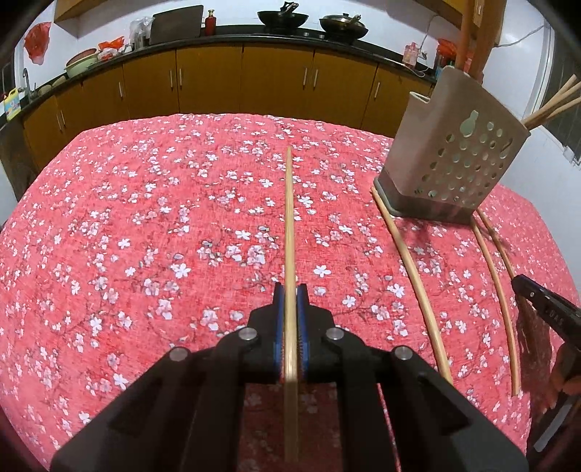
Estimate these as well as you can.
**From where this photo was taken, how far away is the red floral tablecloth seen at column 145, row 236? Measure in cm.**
About 13.9 centimeters from the camera.

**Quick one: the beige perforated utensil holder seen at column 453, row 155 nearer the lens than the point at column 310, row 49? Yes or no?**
Yes

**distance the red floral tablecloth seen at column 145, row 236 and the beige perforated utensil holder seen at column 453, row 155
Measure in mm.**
Straight line: 248 millimeters.

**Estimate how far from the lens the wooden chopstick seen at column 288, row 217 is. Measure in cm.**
That's 15.9 centimeters.

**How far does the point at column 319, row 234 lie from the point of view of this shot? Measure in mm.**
Maybe 163 millimeters.

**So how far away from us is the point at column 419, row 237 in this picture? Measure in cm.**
About 17.6 centimeters.

